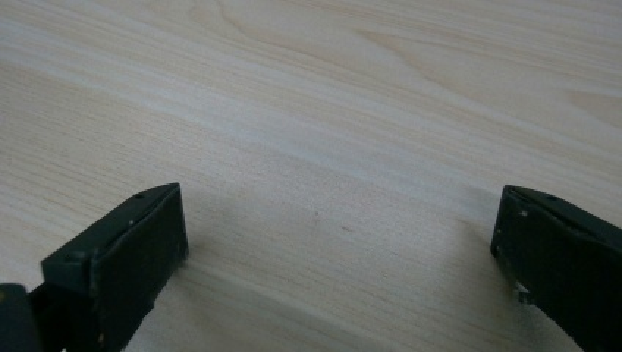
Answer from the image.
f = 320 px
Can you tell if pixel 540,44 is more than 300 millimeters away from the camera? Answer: No
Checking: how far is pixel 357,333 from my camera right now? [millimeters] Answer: 87 millimeters
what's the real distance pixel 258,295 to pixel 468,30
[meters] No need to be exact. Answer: 0.14 meters
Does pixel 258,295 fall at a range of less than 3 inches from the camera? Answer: No
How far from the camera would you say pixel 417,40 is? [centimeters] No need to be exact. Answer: 14 centimeters
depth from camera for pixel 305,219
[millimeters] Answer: 102 millimeters
